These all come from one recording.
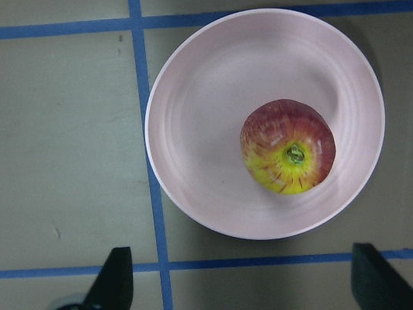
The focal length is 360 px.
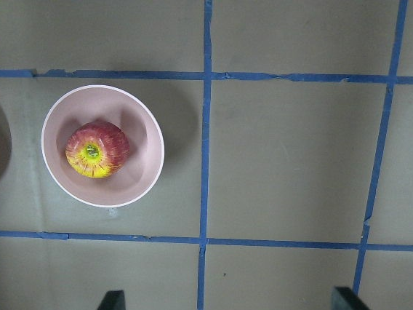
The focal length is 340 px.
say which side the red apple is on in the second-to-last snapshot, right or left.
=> right
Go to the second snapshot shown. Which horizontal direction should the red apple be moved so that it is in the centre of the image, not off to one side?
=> right
